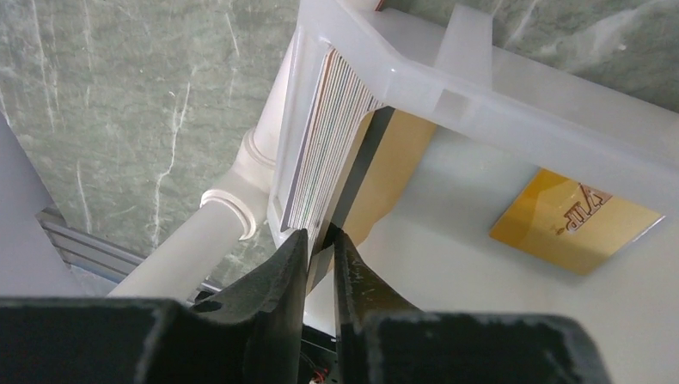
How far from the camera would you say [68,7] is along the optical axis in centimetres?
21.4

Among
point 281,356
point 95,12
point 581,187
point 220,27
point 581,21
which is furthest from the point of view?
point 95,12

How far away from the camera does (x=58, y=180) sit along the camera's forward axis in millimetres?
340

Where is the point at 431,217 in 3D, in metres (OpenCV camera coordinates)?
(0.051, 0.014, 0.207)

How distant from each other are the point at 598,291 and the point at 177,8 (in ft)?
0.839

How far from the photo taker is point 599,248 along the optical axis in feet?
0.593

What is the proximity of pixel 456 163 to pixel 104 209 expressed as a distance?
32.0 centimetres

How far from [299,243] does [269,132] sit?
0.073 meters

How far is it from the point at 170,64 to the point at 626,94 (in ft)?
0.725

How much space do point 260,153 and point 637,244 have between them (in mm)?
185

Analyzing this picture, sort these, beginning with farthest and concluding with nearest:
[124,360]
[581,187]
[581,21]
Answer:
[581,187] > [581,21] > [124,360]

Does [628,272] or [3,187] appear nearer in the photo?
[628,272]

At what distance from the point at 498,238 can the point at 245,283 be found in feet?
0.496

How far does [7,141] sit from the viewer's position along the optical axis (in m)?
0.324

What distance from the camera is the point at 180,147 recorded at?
250 mm

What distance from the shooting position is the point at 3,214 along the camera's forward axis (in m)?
0.344

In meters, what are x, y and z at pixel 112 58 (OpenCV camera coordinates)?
(-0.139, -0.082, 0.225)

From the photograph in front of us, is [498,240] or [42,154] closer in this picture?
[498,240]

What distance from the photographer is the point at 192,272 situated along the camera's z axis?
0.165m

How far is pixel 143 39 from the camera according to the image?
0.682ft

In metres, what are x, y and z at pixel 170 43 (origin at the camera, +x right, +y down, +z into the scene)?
(-0.093, -0.082, 0.203)

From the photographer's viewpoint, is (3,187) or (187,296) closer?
(187,296)

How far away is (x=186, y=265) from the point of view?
164mm
